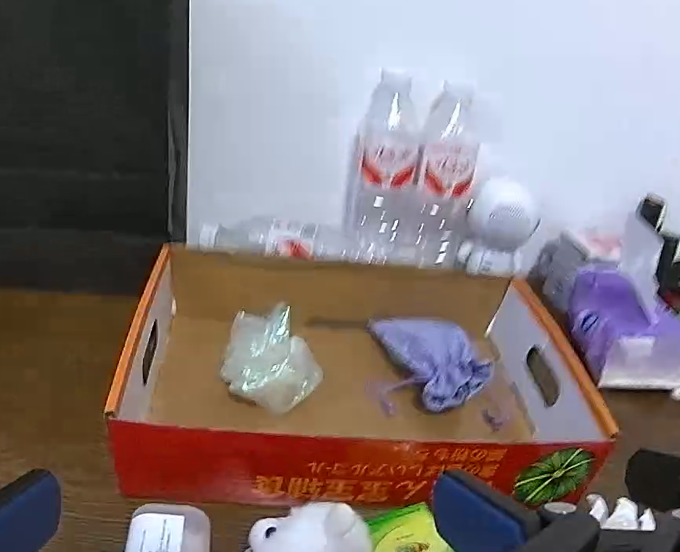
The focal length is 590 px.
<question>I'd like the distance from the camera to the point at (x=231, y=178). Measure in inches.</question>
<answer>Close to 25.1 inches.</answer>
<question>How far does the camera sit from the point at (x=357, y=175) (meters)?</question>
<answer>Approximately 0.607 meters.</answer>
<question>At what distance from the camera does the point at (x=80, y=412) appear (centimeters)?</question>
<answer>About 39.6 centimeters.</answer>
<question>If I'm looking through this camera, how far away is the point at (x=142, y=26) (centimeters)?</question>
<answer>Approximately 44.3 centimeters.</answer>
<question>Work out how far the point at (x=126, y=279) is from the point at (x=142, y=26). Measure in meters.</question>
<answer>Close to 0.243 meters.</answer>
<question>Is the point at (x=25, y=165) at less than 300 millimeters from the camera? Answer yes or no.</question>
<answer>No</answer>
